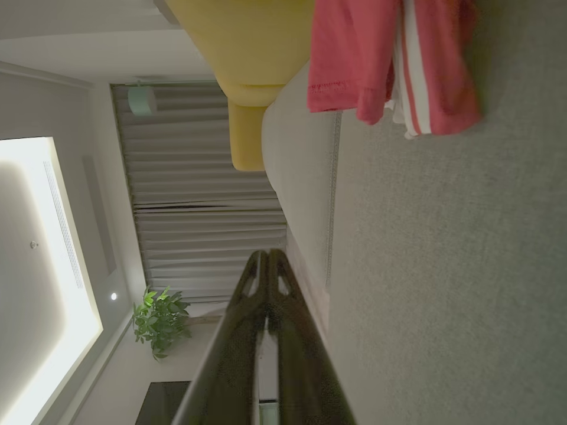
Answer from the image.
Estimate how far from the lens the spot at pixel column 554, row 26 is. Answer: 11.5 centimetres
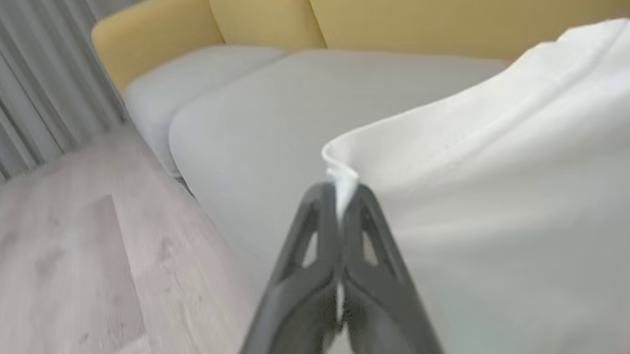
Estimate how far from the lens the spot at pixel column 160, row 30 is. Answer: 264.8 centimetres
